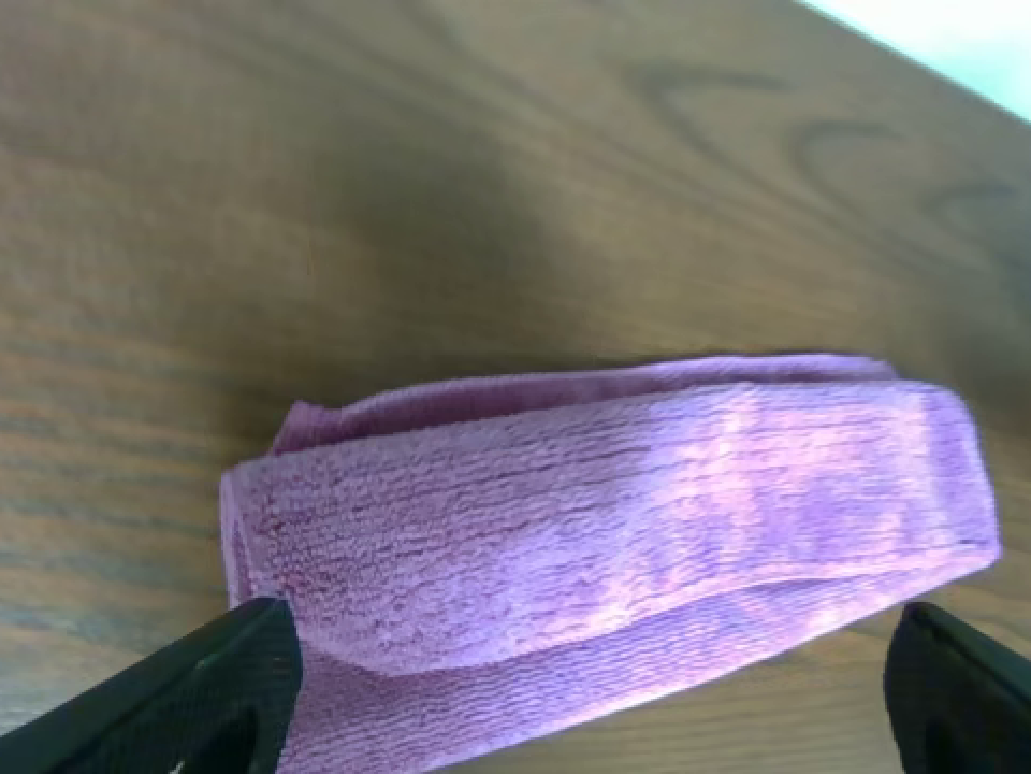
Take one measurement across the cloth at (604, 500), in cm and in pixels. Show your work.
Real span ≈ 11.7 cm
Opposite edges: (584, 372), (636, 704)
Apparent span = √((636 - 584)² + (704 - 372)²) = 336 px
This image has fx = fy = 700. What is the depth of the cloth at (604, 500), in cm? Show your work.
Distance = focal length · real span / apparent span = 700 · 11.7 / 336 = 24.4 cm
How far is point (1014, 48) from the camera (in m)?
0.452
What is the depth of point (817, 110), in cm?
38.1
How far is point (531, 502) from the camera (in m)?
0.217
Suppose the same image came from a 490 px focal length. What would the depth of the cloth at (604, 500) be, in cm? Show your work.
Distance = focal length · real span / apparent span = 490 · 11.7 / 336 = 17.1 cm
